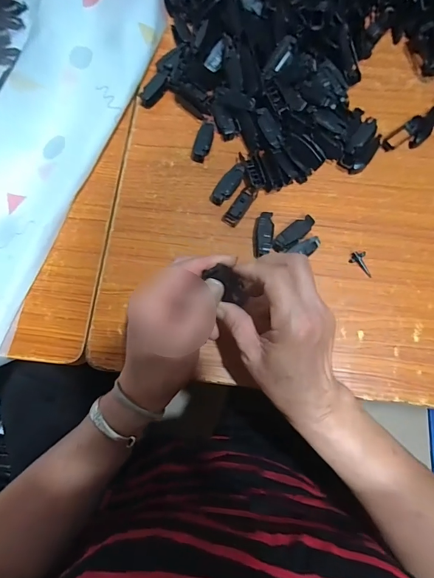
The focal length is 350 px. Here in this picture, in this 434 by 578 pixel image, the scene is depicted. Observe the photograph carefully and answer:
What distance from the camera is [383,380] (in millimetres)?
347

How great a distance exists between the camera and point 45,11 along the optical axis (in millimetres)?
420

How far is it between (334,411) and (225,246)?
0.647 ft

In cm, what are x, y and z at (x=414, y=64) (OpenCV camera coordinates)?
(24.9, -28.4, 43.9)

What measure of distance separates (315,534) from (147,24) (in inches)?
20.77

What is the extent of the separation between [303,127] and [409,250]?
18.0 cm

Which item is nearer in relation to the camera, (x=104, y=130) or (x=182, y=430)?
(x=104, y=130)

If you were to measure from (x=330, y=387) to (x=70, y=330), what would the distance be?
25.8 centimetres

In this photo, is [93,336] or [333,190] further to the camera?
[333,190]

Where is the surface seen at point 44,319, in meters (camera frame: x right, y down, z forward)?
(-0.180, 0.032, 0.363)

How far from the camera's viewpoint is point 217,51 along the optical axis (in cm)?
40.8

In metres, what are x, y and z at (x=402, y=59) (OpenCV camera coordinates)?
(0.236, -0.292, 0.443)

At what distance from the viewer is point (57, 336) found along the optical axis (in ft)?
1.177

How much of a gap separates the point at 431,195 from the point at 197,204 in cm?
26.8

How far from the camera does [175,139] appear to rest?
1.356ft

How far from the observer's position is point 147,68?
431 mm

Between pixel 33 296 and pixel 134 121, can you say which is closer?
pixel 33 296

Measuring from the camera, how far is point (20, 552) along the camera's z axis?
0.833 feet

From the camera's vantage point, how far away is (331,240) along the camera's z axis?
1.254ft

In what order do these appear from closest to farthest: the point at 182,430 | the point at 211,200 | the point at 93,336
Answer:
the point at 93,336, the point at 211,200, the point at 182,430

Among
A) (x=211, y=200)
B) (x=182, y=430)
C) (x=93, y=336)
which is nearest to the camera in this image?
(x=93, y=336)

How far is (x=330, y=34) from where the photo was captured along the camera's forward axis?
402mm

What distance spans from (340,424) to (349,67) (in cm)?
40.4
